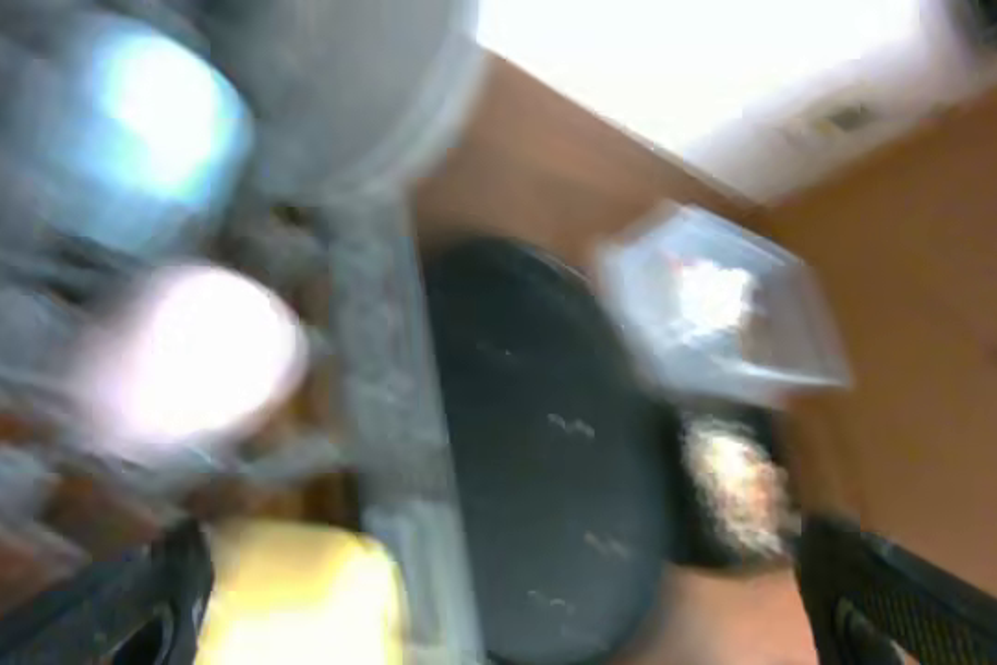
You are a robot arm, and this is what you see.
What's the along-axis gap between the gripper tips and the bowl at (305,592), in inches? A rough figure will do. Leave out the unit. 5
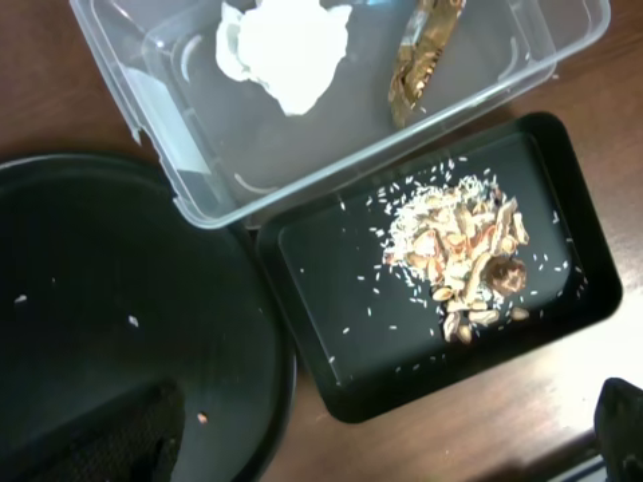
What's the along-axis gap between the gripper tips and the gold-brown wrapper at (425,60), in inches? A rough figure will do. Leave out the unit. 12
